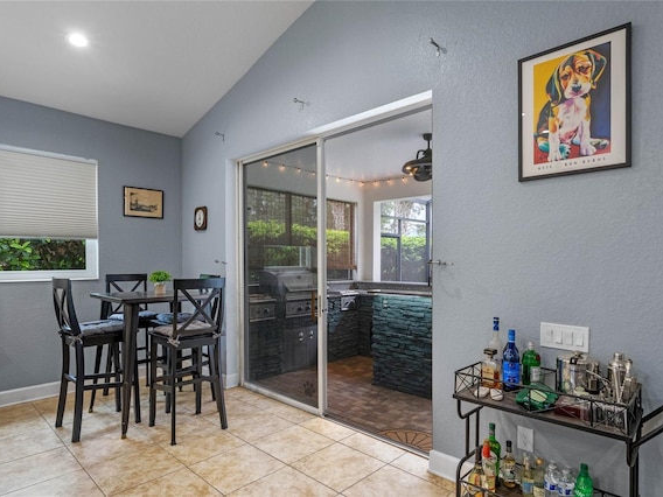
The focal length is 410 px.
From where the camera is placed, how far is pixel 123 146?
174 inches

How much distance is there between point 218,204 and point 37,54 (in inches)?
73.1

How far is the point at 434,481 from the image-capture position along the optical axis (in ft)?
7.70

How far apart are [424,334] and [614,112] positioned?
2.45 meters

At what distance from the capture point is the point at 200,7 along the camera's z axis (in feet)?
10.1

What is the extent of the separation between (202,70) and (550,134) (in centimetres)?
309

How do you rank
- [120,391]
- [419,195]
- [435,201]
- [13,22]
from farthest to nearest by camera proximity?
[419,195], [120,391], [13,22], [435,201]

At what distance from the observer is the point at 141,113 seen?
427cm

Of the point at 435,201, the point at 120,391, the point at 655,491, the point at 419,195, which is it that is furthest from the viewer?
the point at 419,195

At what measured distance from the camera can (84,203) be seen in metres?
4.16

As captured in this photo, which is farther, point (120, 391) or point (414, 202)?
point (414, 202)

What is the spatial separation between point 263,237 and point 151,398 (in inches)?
64.8

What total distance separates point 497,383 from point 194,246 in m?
3.66

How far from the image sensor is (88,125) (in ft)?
13.7

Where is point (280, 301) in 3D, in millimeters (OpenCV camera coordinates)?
(-463, 486, 3730)

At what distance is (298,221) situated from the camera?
360cm

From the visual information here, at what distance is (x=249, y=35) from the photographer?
3.46 m

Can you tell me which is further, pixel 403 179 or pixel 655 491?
pixel 403 179

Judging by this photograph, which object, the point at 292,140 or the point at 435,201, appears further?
the point at 292,140

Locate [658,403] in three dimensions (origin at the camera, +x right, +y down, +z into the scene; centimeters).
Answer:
(138, 65, 167)

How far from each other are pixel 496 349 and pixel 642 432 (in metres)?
0.66

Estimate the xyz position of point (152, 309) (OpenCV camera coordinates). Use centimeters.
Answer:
(-196, 67, 450)

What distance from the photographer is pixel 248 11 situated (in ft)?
10.5
